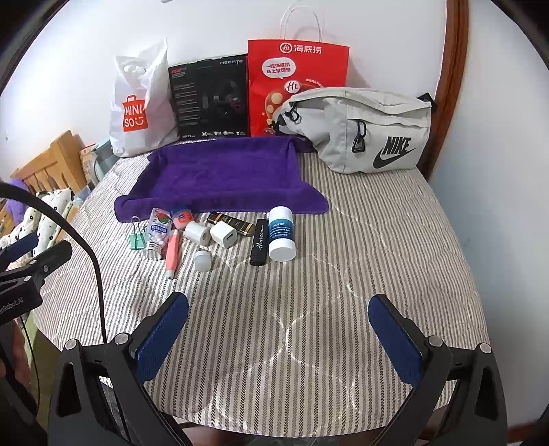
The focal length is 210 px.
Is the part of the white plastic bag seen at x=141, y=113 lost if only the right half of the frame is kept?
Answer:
Yes.
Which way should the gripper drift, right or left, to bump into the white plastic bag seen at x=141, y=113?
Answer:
Left.
